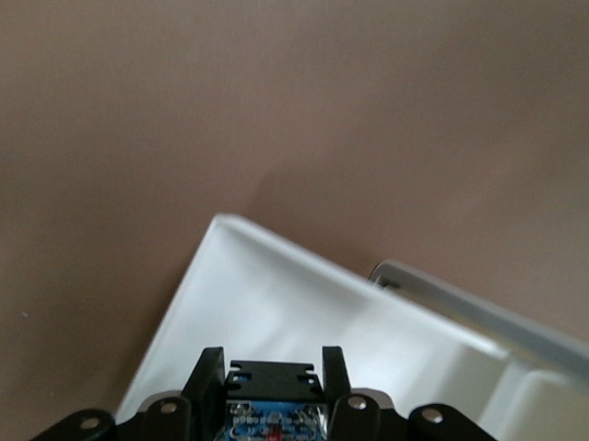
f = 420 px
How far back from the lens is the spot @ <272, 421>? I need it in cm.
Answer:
approximately 12.8 cm
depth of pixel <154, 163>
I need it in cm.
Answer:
approximately 28.1 cm
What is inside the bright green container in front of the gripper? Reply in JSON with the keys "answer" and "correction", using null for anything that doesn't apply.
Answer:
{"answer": null, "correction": "The container in front of the gripper is white, not bright green, and no items can be seen in it."}
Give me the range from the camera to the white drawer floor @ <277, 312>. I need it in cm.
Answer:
approximately 31.1 cm
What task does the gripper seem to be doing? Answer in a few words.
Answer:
Reaching over an open container
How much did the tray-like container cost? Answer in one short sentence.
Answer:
The photo can't show what the container cost.
